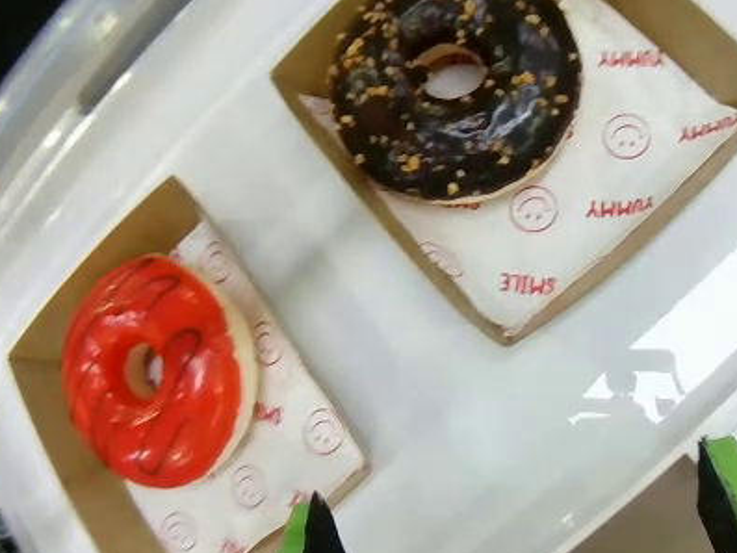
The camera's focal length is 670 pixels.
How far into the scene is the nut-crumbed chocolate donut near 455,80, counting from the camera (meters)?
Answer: about 0.249m
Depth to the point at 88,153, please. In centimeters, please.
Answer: about 26.3cm
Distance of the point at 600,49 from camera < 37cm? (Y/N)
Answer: Y
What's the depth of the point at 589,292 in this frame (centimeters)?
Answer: about 22.5cm
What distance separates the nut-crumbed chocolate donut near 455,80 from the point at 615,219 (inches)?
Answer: about 3.2in
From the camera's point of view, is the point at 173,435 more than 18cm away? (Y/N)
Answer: Y
